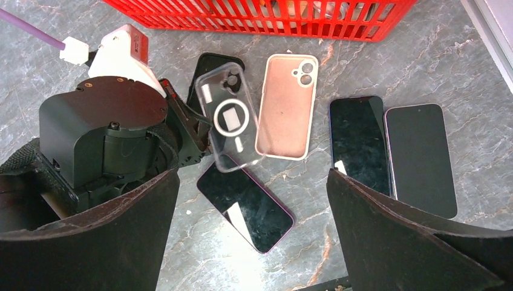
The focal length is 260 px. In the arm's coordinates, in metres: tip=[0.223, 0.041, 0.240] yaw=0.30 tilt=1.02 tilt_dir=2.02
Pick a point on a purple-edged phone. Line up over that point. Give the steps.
Purple-edged phone: pixel (259, 217)
Spot straight below the gripper: (292, 176)
Gap right in the picture ≈ -0.047 m
Gap up in the picture ≈ -0.057 m
Picture right, in the arm's axes = (cos(yaw), sin(yaw)) = (cos(0.30), sin(0.30)) = (0.955, 0.296)
Picture up, in the arm's axes = (-sin(yaw), cos(yaw)) = (-0.296, 0.955)
Move = gap right * picture right + gap up * picture up = -0.047 * (0.955, 0.296) + (-0.057) * (-0.296, 0.955) = (-0.028, -0.068) m
Target = tip + move = (0.223, 0.041) + (-0.028, -0.068) = (0.195, -0.027) m
Distance to move = sqrt((-0.028)^2 + (-0.068)^2) = 0.074 m
Lined up before moving (within 0.02 m)? 0.074 >= 0.02, so no
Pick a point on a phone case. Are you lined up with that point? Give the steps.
Phone case: pixel (291, 70)
Spot straight below the gripper: (292, 176)
Gap right in the picture ≈ 0.004 m
Gap up in the picture ≈ 0.157 m
Picture right, in the arm's axes = (cos(yaw), sin(yaw)) = (cos(0.30), sin(0.30)) = (0.955, 0.296)
Picture up, in the arm's axes = (-sin(yaw), cos(yaw)) = (-0.296, 0.955)
Move = gap right * picture right + gap up * picture up = 0.004 * (0.955, 0.296) + 0.157 * (-0.296, 0.955) = (-0.043, 0.151) m
Target = tip + move = (0.223, 0.041) + (-0.043, 0.151) = (0.180, 0.192) m
Distance to move = sqrt((-0.043)^2 + 0.151^2) = 0.157 m
Lined up (within 0.02 m)? 0.157 >= 0.02, so no
